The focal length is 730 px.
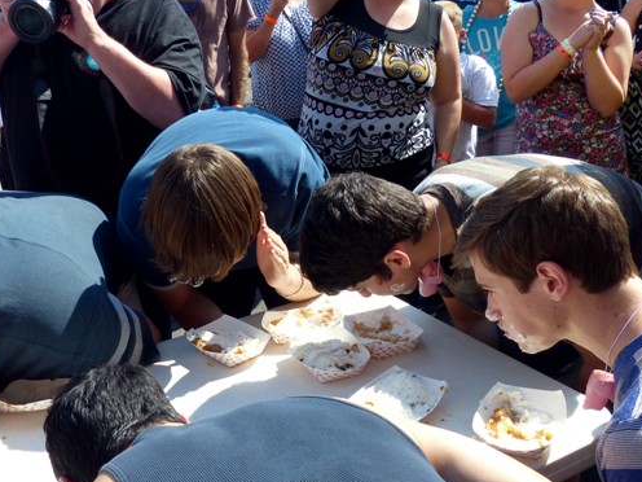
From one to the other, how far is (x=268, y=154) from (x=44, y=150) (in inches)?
28.3

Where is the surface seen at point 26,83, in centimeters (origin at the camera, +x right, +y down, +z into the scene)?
(-90, -48, 218)

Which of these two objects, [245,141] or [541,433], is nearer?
[541,433]

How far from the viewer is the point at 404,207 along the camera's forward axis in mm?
1844

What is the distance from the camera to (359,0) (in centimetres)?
256

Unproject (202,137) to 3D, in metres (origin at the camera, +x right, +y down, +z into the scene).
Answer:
(-0.34, -0.29, 2.07)

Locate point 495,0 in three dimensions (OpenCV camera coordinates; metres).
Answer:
(0.83, -1.15, 3.58)

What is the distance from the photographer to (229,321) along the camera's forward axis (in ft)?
6.78

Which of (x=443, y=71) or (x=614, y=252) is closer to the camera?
(x=614, y=252)

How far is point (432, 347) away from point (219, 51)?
2086 mm

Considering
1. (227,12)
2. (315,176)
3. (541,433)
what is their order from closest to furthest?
1. (541,433)
2. (315,176)
3. (227,12)

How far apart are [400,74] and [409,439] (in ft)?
5.38

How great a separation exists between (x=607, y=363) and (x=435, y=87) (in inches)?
65.8

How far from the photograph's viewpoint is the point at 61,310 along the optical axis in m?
1.63

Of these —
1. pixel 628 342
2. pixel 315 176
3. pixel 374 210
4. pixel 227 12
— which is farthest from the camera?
pixel 227 12

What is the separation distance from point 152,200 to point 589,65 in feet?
5.04

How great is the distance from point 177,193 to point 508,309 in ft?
2.70

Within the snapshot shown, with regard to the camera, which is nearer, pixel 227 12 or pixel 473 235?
pixel 473 235

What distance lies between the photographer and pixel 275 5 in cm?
329

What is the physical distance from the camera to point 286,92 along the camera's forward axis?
332cm

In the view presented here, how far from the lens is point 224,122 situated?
2158 millimetres

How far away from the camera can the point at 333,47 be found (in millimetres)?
2539

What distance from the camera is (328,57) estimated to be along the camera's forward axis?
255 cm
